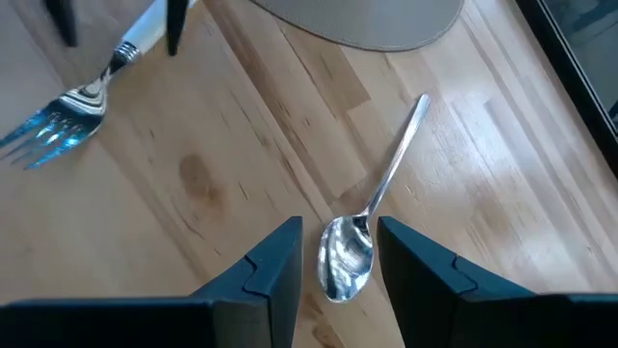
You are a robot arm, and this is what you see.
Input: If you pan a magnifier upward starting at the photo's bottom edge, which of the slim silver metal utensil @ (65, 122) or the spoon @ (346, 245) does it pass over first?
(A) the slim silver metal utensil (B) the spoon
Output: (B) the spoon
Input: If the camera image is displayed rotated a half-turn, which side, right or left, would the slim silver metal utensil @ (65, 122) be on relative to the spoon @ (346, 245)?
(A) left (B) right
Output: (B) right
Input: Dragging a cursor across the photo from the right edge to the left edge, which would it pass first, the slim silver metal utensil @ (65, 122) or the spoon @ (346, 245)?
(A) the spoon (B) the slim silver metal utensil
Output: (A) the spoon
